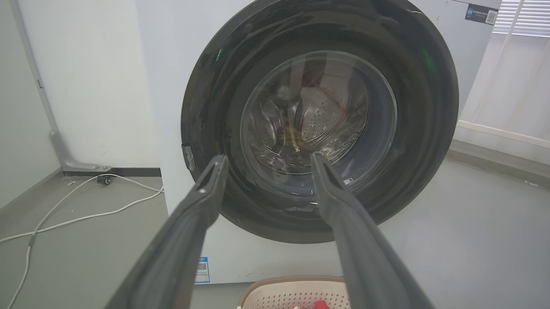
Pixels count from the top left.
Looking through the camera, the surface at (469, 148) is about 152.5 centimeters away.
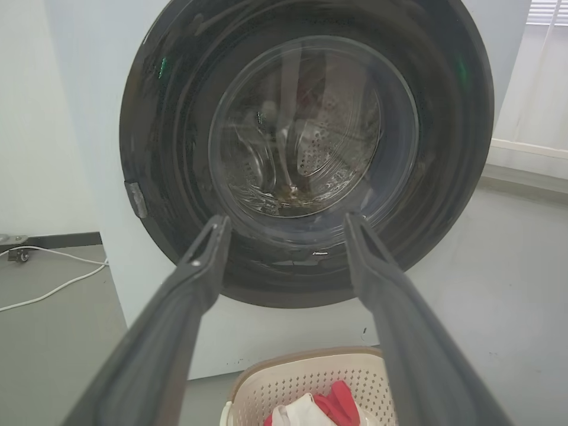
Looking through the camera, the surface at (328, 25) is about 33.7 centimeters away.
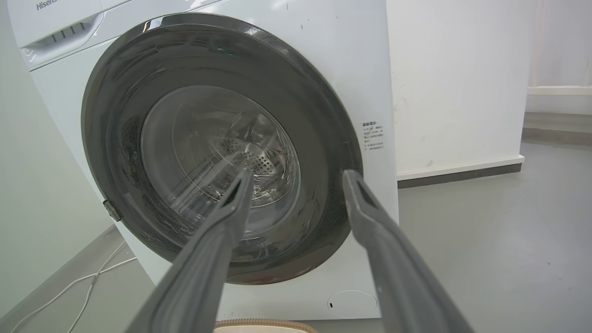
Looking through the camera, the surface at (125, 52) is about 33.4 centimeters away.
